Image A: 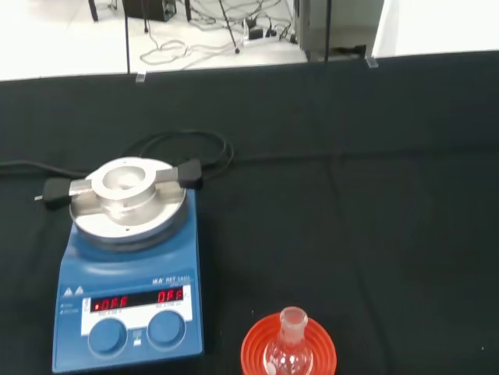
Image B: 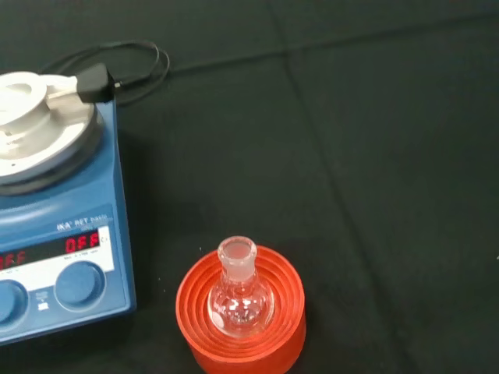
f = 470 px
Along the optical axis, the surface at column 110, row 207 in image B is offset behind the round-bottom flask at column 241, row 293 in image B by 7.6 cm.
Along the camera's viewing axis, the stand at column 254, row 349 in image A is 48.6 cm out.
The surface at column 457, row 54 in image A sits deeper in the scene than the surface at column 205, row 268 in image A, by 42.5 cm.
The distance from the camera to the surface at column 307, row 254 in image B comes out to 42.4 cm.
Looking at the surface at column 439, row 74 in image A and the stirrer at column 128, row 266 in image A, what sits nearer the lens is the stirrer at column 128, row 266 in image A.
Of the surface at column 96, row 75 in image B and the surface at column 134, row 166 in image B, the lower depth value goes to the surface at column 96, row 75 in image B.
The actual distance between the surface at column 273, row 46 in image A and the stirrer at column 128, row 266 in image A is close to 223.0 cm.
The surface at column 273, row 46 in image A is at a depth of 259.6 cm.
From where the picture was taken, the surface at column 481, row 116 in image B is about 51.7 cm away.
